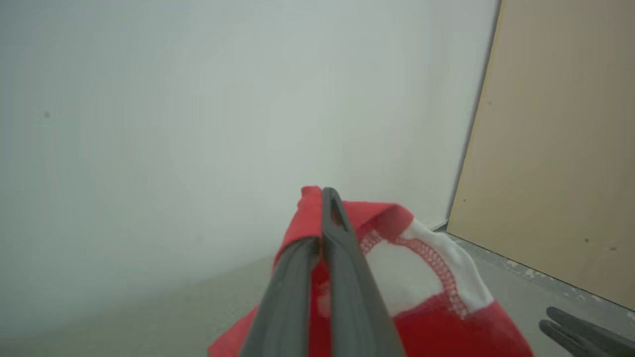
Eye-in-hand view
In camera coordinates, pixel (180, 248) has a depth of 47.0 cm.
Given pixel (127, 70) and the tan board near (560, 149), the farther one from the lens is the tan board near (560, 149).
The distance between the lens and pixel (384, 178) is 81.4 cm.
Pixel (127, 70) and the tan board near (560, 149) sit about 126.7 cm from each other.
